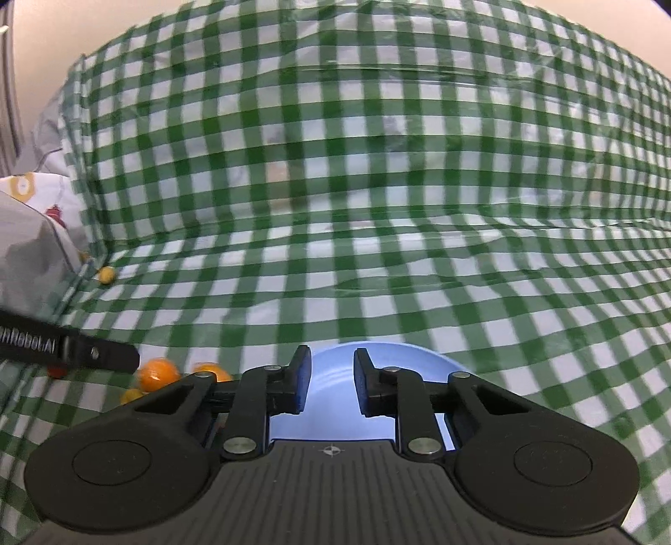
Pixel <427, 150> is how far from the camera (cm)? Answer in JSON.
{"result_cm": 43.8}
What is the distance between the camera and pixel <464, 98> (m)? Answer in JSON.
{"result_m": 0.400}
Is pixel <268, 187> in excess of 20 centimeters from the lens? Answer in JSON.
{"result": true}
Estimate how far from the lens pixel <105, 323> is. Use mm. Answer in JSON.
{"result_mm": 324}
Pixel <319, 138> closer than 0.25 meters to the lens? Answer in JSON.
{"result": false}
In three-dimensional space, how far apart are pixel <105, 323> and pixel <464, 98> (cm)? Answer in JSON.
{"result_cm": 60.8}
